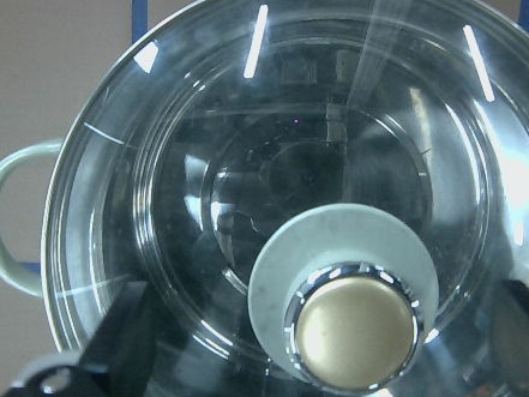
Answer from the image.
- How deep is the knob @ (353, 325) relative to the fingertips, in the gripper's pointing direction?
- 0.015 m
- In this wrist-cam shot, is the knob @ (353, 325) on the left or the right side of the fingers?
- Right
